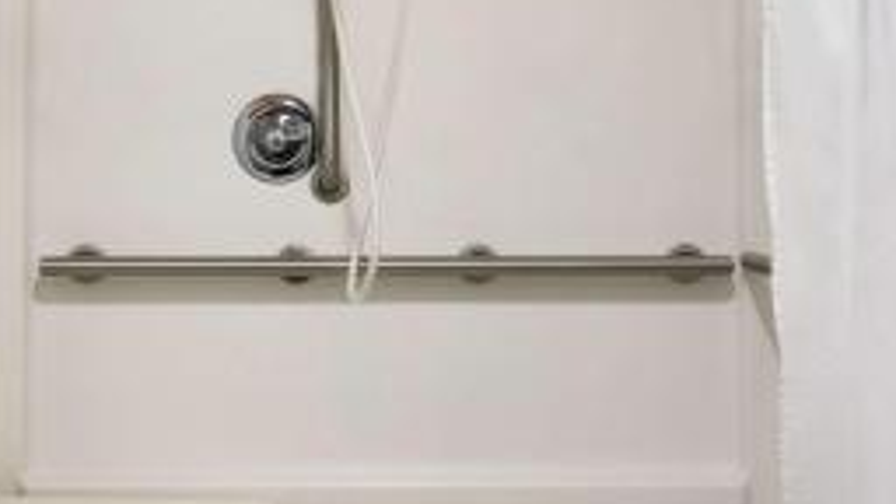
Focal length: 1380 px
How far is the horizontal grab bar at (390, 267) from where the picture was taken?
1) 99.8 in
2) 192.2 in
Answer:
1) 99.8 in
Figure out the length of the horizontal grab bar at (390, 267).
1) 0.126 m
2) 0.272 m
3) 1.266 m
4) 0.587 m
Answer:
3) 1.266 m
